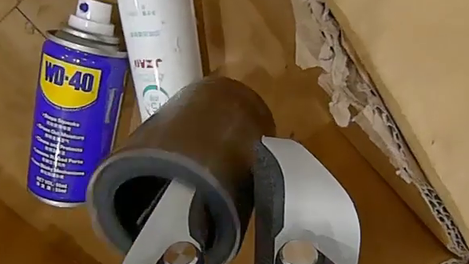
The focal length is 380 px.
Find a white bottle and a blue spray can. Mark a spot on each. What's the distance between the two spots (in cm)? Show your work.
White bottle: at (157, 11), depth ~ 18.7 cm
Blue spray can: at (83, 64), depth ~ 19.2 cm
Gap in the image plane ~ 4.6 cm
Depth gap = 19.2 - 18.7 = 0.5 cm
Straight-line distance = sqrt(gap in the image plane**2 + depth gap**2) = sqrt(4.6**2 + 0.5**2) = 4.6 cm
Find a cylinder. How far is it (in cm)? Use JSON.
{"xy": [200, 140], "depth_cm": 11.7}
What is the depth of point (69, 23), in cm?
19.0
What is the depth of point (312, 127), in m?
0.27
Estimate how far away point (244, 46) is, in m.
0.24
